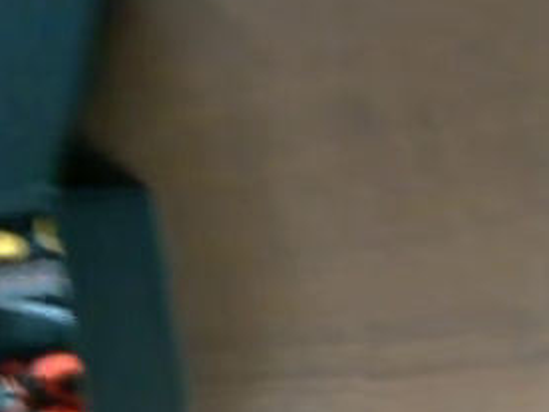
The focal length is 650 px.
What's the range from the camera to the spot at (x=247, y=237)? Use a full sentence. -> Relative to the camera, the spot at (x=247, y=237) sits at a depth of 38.9 centimetres.
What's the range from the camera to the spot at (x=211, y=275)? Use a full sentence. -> Relative to the camera, the spot at (x=211, y=275) sits at a depth of 40.1 centimetres.
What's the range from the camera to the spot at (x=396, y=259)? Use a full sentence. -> Relative to the camera, the spot at (x=396, y=259) sits at a depth of 34.9 centimetres.
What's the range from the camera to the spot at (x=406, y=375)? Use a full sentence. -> Relative to the camera, the spot at (x=406, y=375) sits at a depth of 34.8 centimetres.
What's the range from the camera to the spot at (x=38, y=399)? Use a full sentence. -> Relative to the camera, the spot at (x=38, y=399) sits at a depth of 42.9 centimetres.
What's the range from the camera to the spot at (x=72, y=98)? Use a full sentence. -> Relative to the camera, the spot at (x=72, y=98) sits at a depth of 36.4 centimetres.
